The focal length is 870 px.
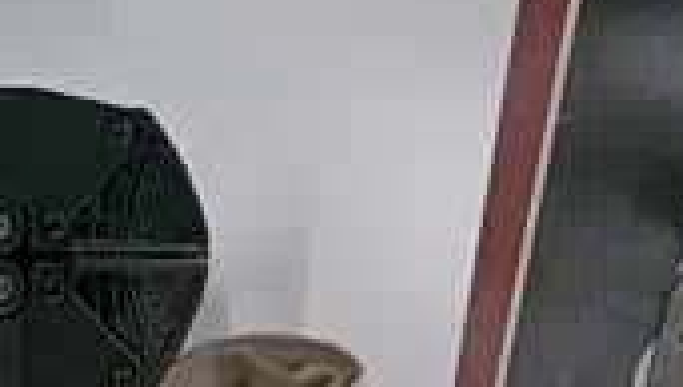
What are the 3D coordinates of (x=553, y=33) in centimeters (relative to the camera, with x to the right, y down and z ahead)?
(72.7, -54.8, 292.8)

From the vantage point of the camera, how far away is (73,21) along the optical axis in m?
0.272

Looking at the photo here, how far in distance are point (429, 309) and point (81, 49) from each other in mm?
295

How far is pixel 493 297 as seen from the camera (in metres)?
3.217

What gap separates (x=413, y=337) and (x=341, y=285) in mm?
102

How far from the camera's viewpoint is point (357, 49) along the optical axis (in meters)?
0.388

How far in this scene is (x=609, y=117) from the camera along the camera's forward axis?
12.474ft

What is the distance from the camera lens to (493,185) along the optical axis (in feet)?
9.558

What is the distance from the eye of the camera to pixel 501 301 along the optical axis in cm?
326.9

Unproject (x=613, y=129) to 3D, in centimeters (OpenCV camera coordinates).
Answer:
(125.8, -30.0, 389.4)

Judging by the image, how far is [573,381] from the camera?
14.864ft

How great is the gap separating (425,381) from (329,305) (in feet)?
0.477

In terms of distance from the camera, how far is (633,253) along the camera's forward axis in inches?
192.55

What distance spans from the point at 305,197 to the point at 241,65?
0.074 meters

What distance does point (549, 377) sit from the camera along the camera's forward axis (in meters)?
4.106

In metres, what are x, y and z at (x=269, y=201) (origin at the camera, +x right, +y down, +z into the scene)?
(-0.028, 0.004, 0.365)

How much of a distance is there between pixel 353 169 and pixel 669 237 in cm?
573.4
